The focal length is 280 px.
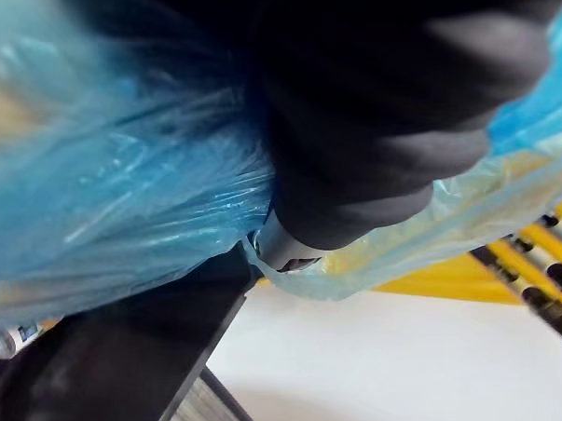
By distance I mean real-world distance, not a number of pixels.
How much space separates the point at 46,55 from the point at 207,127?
0.039 meters

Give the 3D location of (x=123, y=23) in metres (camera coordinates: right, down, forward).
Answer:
(-0.036, -0.043, 0.066)

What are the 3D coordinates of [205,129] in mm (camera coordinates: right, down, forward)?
(-23, -24, 86)

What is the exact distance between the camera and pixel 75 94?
73 millimetres

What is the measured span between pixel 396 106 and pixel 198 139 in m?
0.057

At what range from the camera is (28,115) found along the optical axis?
0.239ft

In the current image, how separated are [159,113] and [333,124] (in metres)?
0.050

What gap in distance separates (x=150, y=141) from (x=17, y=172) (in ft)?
0.116

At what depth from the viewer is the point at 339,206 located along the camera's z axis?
7.9 cm

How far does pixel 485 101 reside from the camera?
51 mm

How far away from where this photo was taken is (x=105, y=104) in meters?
0.076

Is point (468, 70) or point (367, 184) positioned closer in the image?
point (468, 70)

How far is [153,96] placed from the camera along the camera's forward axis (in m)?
0.078

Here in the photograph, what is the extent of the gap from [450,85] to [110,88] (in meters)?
0.078

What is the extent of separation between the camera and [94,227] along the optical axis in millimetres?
93

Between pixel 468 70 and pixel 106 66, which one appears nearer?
pixel 468 70

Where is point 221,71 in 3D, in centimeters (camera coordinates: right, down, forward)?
(-1.6, -3.7, 7.6)

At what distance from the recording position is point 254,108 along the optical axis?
8.4 cm

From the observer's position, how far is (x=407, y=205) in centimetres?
7.8

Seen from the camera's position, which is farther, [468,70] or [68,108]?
[68,108]
